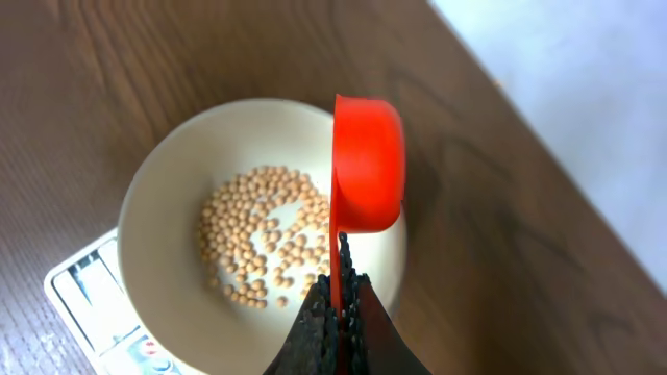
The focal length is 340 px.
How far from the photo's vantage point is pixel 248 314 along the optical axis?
24.3 centimetres

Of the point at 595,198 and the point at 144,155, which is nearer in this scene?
the point at 144,155

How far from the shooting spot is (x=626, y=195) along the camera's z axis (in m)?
0.340

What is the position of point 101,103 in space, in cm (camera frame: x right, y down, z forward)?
(-20.0, -7.2, 29.4)

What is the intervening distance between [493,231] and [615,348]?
176 mm

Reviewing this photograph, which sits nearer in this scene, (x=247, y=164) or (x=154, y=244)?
(x=154, y=244)

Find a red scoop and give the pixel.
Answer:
(367, 164)

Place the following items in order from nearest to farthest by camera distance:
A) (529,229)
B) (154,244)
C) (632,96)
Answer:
(154,244) → (632,96) → (529,229)

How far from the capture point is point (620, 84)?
28.8 centimetres

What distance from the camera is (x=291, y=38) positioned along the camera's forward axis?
0.347 meters

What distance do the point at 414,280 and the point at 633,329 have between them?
0.254 metres

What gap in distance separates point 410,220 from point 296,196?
0.125 metres

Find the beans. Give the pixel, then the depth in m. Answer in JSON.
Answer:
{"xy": [262, 234], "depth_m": 0.255}

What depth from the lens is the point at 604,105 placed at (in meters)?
0.308

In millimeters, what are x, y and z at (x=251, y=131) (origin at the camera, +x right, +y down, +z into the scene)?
(-55, -38, 237)

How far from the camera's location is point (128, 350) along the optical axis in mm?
245

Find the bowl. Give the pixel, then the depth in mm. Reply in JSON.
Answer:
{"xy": [162, 229], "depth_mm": 216}

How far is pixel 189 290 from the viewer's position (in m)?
0.227

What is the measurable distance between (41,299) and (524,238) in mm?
436

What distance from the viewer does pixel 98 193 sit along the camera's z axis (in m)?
0.278
